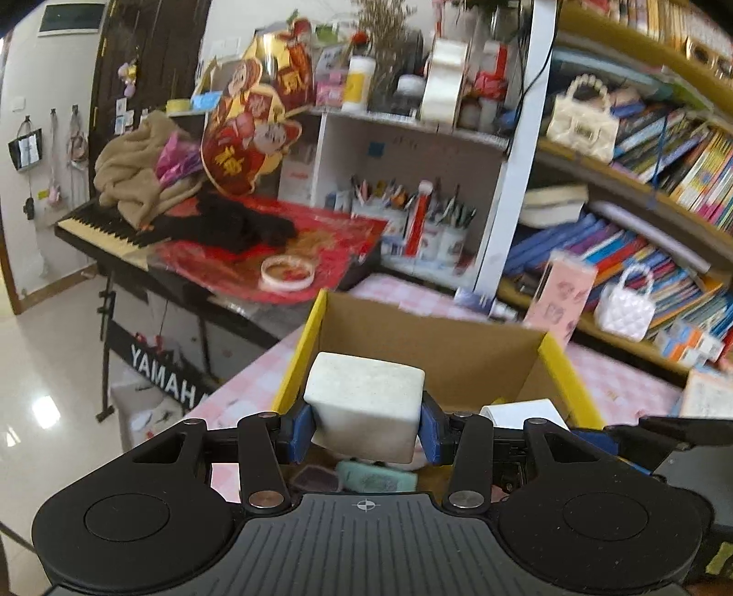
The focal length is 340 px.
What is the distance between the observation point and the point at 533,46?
14.96 inches

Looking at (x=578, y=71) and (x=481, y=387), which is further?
(x=578, y=71)

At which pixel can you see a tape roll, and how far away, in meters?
[287,273], 0.511 meters

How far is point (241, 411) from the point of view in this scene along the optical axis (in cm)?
31.9

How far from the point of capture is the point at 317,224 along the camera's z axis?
0.64 meters

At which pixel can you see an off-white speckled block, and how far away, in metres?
(364, 404), 0.123 metres

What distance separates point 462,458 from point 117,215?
0.95 metres

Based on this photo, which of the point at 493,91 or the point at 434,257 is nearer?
the point at 493,91

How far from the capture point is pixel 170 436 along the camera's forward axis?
0.08 metres

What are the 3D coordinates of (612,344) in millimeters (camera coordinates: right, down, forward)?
(473, 53, 536)

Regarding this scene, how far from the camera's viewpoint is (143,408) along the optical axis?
1.03 m

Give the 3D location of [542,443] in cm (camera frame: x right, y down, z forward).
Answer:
(4.7, 3.4, 7.8)

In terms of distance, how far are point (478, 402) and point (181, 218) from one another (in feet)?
2.11

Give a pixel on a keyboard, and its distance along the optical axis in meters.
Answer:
[106,229], 0.641 meters

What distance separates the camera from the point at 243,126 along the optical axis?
0.60 metres

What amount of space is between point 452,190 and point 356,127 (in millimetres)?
290

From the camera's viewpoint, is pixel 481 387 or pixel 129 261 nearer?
pixel 481 387

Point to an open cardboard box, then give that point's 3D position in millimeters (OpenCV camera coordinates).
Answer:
[431, 349], at (63, 32, 334)

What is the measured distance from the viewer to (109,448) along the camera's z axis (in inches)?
35.38

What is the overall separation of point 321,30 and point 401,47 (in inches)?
10.17

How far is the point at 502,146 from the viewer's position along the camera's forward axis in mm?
519
